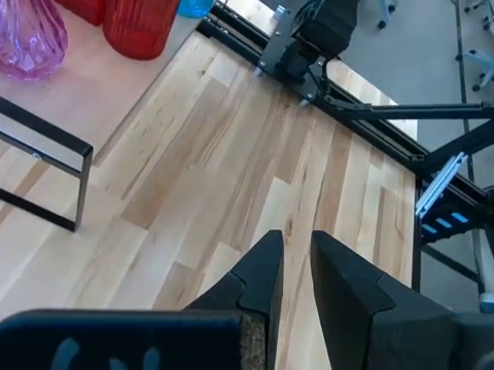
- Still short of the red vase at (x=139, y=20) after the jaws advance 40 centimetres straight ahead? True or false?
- False
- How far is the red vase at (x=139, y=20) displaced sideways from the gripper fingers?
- 12.9 centimetres to the left
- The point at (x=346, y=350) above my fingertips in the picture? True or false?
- False
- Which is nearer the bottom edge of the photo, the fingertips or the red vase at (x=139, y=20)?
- The fingertips
